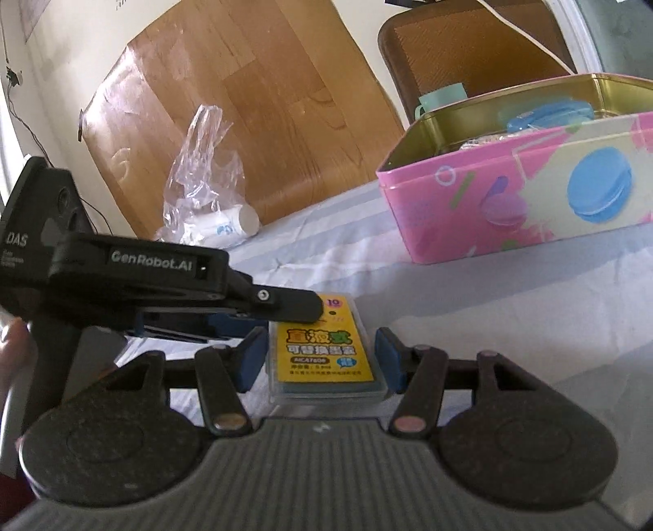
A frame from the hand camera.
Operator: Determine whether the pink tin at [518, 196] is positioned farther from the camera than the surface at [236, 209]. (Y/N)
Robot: N
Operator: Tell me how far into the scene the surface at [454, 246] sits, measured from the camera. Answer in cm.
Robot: Roughly 18.5 cm
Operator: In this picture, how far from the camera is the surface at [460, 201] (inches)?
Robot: Roughly 6.5 in
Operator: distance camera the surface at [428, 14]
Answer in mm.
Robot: Roughly 359 mm
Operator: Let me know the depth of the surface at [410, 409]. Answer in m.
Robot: Roughly 0.061 m
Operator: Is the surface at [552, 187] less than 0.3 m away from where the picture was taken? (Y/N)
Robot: Y
